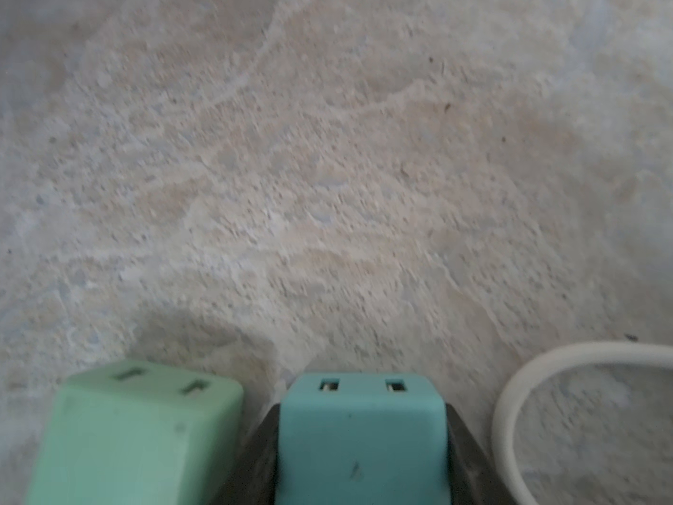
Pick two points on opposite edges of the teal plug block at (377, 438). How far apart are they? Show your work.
Real size ≈ 3.9 cm
Opposite edges: (278, 438), (447, 438)
Size in the image = 447 − 278 = 169 px
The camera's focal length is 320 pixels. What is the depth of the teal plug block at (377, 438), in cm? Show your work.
Distance = focal length × real size / size in the image = 320 × 3.9 / 169 = 7.4 cm
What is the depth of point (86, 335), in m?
0.101
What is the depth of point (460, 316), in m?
0.101
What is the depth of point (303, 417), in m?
0.074
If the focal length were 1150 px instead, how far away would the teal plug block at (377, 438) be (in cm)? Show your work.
Distance = focal length × real size / size in the image = 1150 × 3.9 / 169 = 26.5 cm
